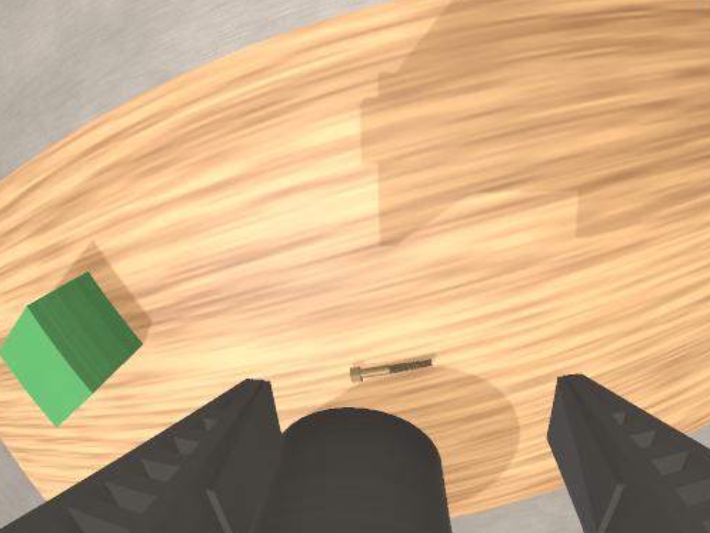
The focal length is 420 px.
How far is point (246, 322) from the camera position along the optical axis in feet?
0.55

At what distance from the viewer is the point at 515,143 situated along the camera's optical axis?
0.14 metres

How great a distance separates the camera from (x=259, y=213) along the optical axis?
0.15 metres

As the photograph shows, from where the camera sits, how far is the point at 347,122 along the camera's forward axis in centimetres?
14.1

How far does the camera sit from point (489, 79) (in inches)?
5.18

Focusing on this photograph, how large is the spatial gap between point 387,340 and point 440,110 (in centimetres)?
9.1

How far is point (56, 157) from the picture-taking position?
154 mm

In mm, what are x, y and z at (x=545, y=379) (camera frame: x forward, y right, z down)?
(167, 83, 51)

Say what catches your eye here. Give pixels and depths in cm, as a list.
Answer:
- bolt [383, 370]: 16.5 cm
- cube [67, 346]: 13.8 cm
- mug [352, 507]: 12.3 cm

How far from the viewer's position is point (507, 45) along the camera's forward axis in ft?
0.42

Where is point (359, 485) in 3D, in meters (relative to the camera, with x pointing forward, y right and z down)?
(0.133, 0.000, 0.077)

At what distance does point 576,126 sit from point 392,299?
0.319ft

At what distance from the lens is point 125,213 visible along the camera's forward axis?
159mm

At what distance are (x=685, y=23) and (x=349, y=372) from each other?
0.21 metres

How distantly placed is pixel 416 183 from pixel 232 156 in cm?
6.9
